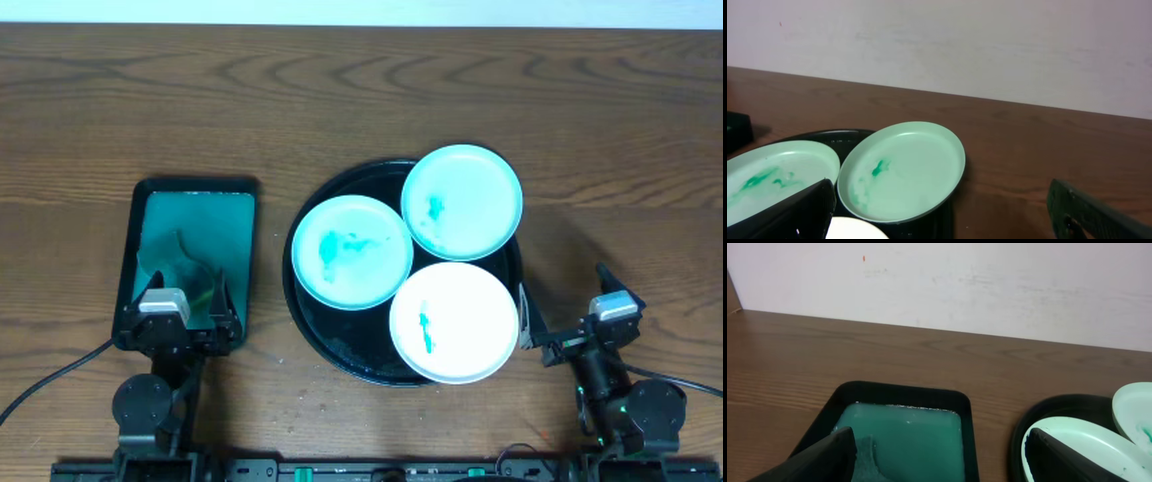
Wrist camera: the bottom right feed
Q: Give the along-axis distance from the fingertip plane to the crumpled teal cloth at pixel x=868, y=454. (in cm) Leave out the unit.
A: 9.8
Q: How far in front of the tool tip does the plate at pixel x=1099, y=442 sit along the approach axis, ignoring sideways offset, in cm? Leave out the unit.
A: 14.9
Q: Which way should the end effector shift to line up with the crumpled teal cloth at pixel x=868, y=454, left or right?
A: left
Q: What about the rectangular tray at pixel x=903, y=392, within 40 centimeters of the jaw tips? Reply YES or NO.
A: YES.
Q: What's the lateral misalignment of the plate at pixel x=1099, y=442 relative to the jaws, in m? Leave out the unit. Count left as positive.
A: -0.221
